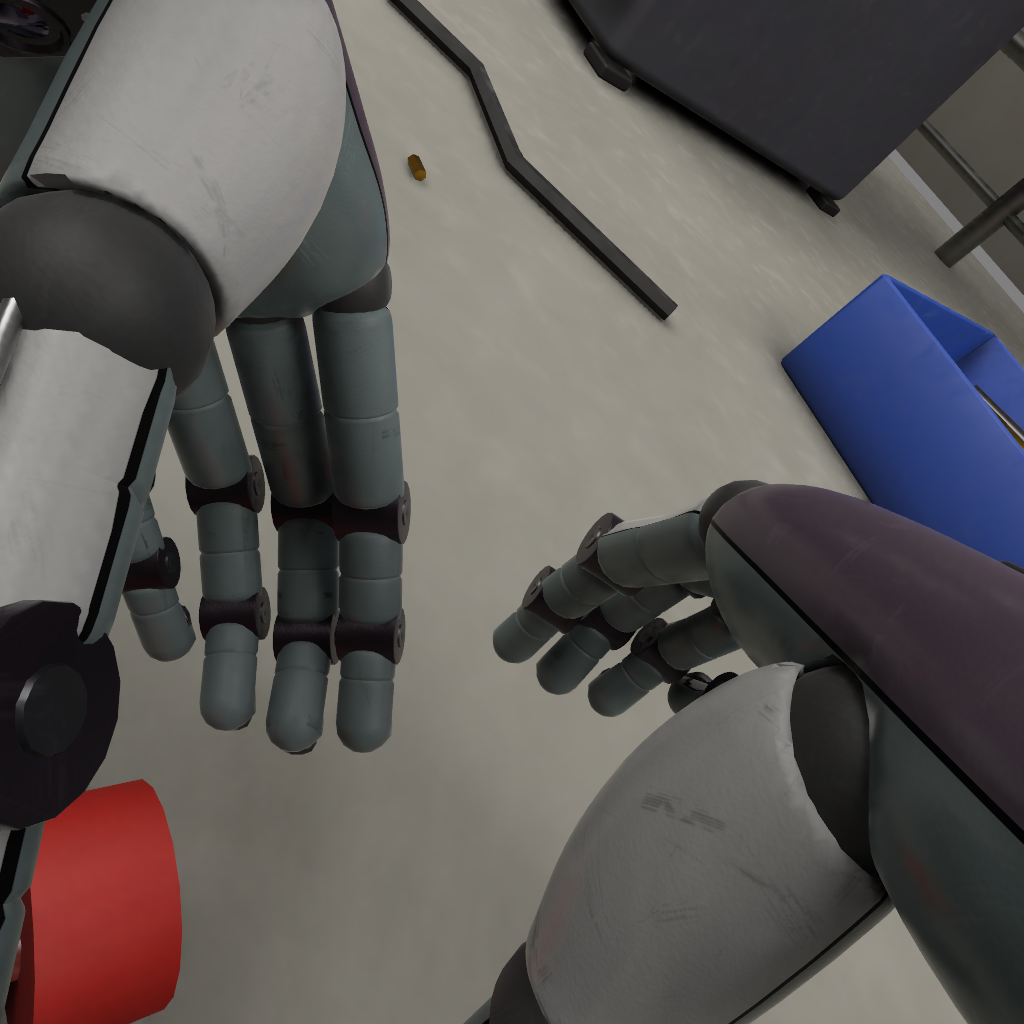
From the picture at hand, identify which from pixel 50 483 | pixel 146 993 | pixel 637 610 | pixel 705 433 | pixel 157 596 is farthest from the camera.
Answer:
pixel 705 433

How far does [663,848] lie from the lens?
8.0cm

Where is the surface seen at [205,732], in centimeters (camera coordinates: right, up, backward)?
(-10.2, -7.3, -24.5)

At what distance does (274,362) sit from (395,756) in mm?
174

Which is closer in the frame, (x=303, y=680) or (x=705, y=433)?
(x=303, y=680)

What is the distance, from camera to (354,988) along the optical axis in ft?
0.75

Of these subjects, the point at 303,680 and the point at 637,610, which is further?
the point at 637,610

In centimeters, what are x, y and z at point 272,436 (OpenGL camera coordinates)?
(-5.6, 1.8, -17.2)

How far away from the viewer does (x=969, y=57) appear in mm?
1251

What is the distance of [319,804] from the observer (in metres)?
0.25

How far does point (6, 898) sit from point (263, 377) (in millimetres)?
124

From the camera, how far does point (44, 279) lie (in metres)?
0.06

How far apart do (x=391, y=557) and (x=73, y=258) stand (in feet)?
0.38

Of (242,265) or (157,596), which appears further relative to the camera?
(157,596)

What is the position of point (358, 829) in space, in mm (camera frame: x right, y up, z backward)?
(-54, -111, -256)

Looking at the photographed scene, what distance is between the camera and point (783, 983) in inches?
3.09

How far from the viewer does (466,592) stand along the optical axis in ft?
1.14

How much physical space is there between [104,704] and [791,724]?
0.220ft

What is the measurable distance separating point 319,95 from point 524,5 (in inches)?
44.25

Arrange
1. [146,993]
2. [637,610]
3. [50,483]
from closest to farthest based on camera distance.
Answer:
[50,483] < [146,993] < [637,610]

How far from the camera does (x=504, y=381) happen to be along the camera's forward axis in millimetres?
465

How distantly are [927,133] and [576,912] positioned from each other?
2701 millimetres

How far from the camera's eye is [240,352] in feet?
0.52
